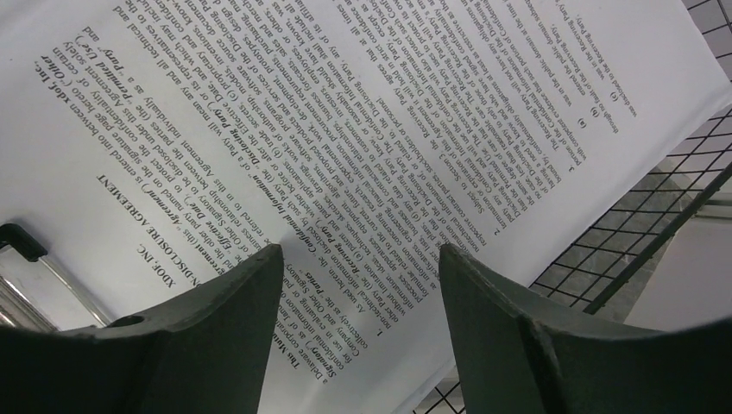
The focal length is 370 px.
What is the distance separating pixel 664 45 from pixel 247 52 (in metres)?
0.193

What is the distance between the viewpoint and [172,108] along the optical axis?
0.140 m

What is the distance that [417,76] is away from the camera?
159 mm

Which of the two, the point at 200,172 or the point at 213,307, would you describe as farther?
the point at 200,172

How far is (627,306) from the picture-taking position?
0.457m

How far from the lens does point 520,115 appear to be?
16.9 cm

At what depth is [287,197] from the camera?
15.3cm

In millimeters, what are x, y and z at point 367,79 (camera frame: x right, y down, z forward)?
(1, -54, 155)

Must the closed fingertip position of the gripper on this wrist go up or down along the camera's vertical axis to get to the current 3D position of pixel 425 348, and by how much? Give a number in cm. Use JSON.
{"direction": "down", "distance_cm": 4.5}

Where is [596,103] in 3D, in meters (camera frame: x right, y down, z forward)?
(0.109, -0.049, 0.174)

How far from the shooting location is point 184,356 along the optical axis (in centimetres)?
6.9

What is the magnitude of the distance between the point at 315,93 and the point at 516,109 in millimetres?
91

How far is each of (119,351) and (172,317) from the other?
26 mm

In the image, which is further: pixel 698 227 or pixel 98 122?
pixel 698 227

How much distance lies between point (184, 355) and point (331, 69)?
0.120 m

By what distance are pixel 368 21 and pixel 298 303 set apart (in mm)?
120

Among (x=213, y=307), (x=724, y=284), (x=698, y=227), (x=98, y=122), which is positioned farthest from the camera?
(x=698, y=227)

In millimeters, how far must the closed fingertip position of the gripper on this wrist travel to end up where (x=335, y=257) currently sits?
14

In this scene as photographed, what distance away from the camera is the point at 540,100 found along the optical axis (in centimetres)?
17.0

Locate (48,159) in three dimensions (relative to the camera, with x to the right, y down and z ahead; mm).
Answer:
(-112, -18, 132)

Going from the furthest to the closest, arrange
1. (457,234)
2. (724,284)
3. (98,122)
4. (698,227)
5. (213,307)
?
(698,227) > (724,284) > (457,234) > (98,122) > (213,307)

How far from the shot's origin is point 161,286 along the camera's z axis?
0.471 ft

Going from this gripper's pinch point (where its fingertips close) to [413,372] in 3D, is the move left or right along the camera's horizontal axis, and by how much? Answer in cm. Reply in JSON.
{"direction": "right", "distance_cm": 2.4}

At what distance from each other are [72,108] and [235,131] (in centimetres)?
5.6

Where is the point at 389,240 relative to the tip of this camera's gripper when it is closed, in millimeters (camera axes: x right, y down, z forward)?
(13, -3, 12)

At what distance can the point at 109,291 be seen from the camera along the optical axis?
139mm

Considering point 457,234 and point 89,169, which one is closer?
point 89,169
